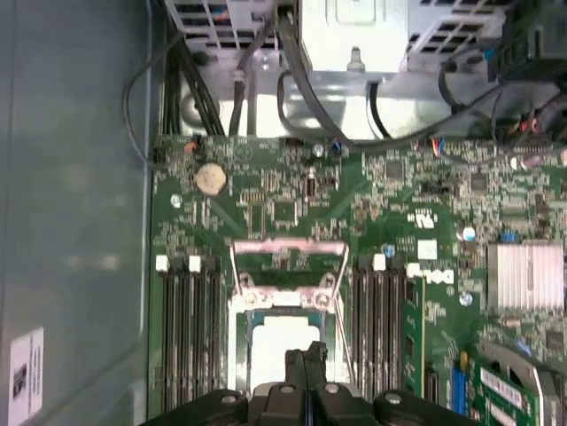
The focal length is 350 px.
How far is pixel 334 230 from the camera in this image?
0.773ft

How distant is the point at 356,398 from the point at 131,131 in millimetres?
175

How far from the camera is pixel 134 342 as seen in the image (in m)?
0.213

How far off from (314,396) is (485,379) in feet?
0.482

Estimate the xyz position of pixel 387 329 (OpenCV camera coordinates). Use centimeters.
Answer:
(6.9, 7.3, 22.9)

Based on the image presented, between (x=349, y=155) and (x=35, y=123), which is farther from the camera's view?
(x=349, y=155)

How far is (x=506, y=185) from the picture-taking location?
0.238 m

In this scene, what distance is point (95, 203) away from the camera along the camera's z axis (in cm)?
16.6

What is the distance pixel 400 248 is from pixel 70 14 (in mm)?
218

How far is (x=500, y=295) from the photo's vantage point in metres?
0.225

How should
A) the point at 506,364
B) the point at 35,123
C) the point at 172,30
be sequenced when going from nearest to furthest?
1. the point at 35,123
2. the point at 506,364
3. the point at 172,30

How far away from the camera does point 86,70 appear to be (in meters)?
0.157

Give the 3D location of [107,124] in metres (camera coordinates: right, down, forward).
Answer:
(-0.089, -0.047, 0.177)

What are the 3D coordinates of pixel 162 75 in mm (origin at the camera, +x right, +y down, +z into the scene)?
(-86, -101, 249)

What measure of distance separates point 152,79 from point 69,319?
0.163 m

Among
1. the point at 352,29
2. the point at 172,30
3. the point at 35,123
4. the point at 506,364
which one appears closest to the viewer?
the point at 35,123

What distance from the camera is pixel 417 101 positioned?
253 mm

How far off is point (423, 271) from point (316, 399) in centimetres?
15.7

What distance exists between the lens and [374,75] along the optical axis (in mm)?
162

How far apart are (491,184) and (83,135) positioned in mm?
246

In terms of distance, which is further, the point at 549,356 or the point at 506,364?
the point at 549,356

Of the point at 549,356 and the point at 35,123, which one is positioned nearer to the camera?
the point at 35,123

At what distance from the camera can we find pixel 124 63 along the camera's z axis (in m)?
0.194
